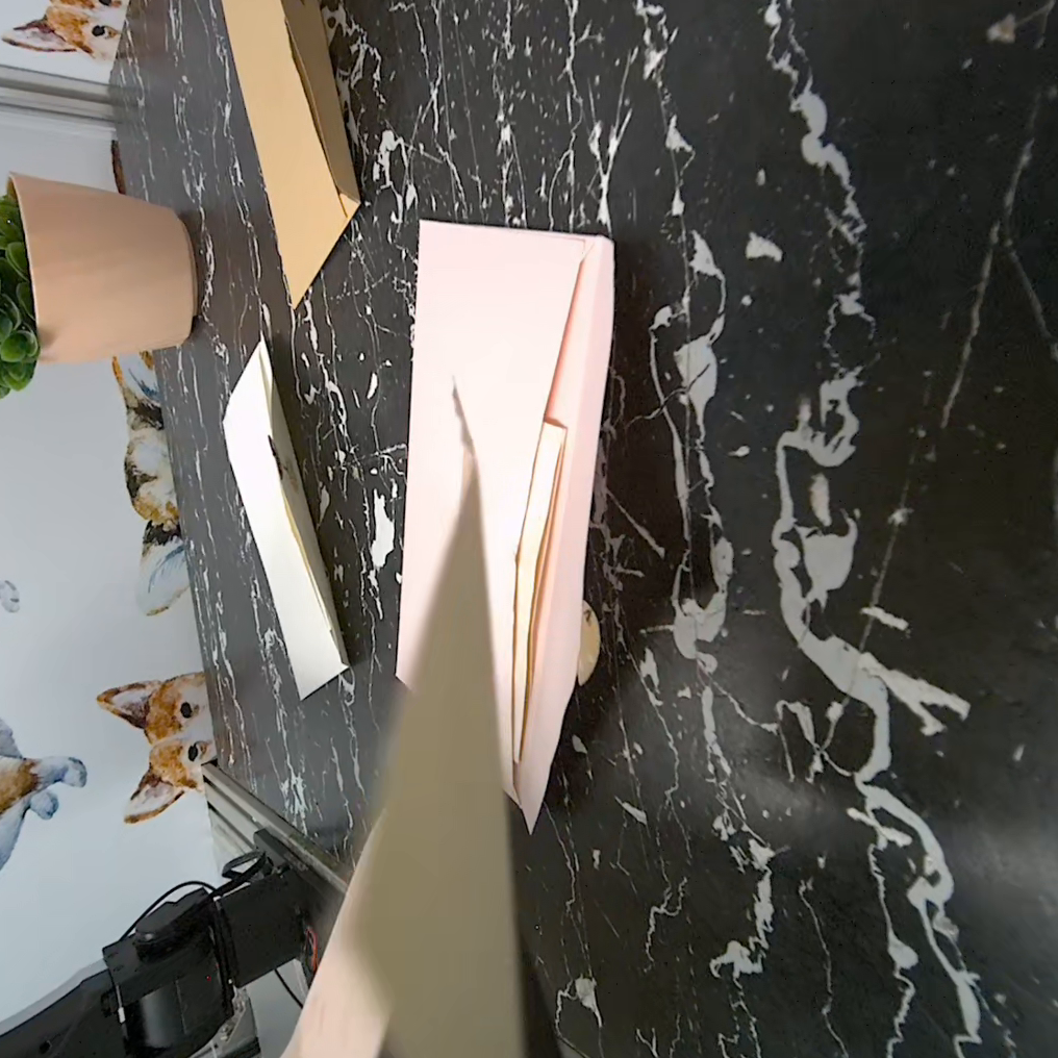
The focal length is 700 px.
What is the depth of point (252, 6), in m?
0.415
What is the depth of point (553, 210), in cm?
24.5
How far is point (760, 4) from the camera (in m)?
0.177
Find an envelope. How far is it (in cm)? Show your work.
Position in the image: (307, 597)
Edges: (240, 378), (323, 684)
Span in the image = √((323 − 240)² + (684 − 378)²) = 317 px
True span ≈ 21.6 cm
Distance = focal length × true span / span in the image = 700 × 21.6 / 317 = 47.7 cm
